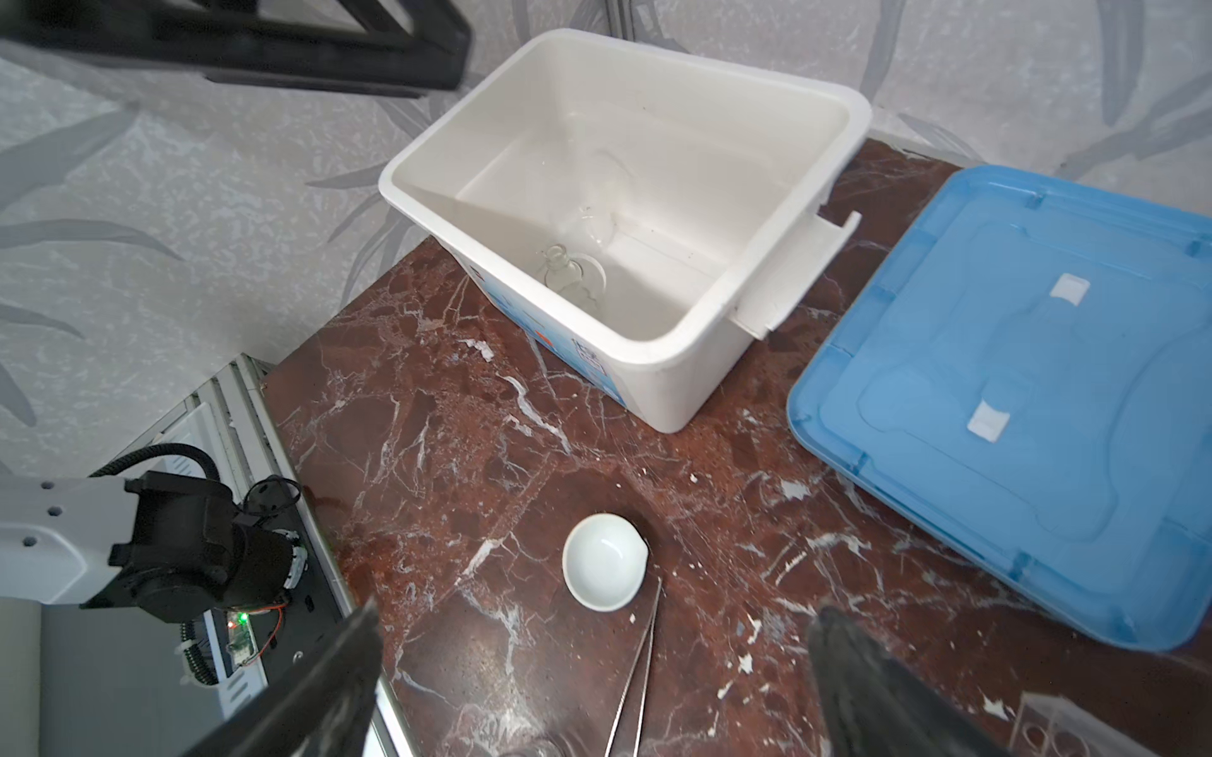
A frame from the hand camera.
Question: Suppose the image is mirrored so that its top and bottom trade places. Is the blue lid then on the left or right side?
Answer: right

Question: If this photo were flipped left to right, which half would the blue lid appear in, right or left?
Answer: left

